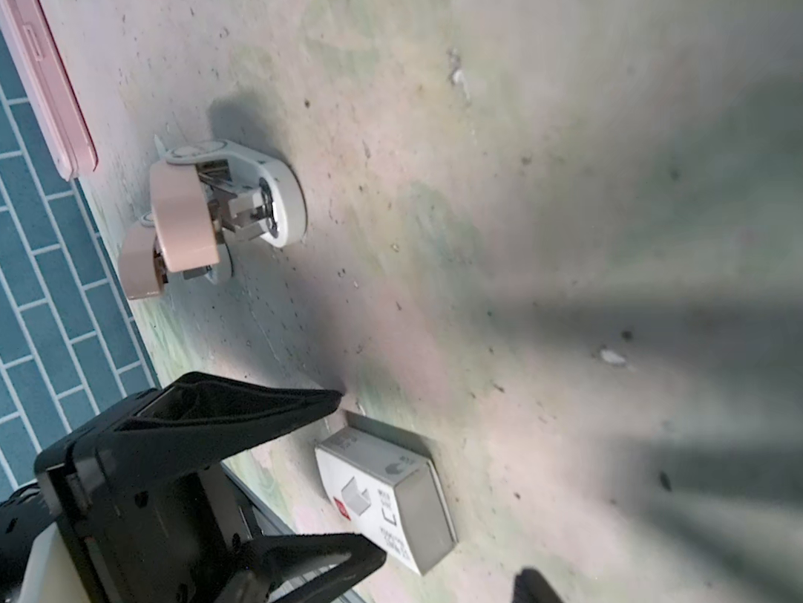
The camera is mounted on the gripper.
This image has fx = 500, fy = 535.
### How should the jaws travel relative to themselves to get to the pink-and-white stapler at pixel column 217, row 207? A rough figure will do.
5 cm left, then 4 cm up, then 10 cm forward

